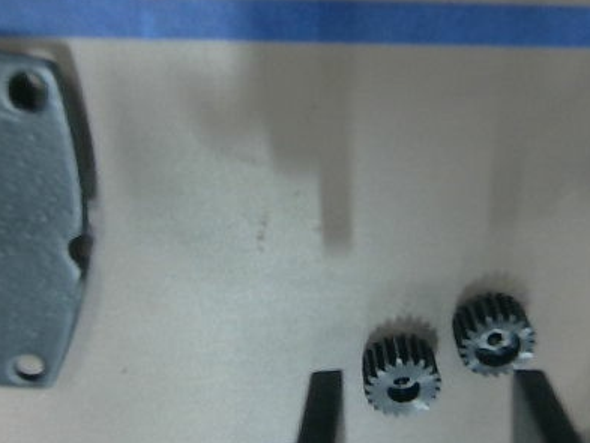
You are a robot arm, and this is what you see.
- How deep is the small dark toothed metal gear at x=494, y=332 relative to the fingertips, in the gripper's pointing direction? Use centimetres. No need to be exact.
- 4 cm
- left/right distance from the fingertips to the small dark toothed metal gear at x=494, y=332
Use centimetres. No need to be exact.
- 2 cm to the right
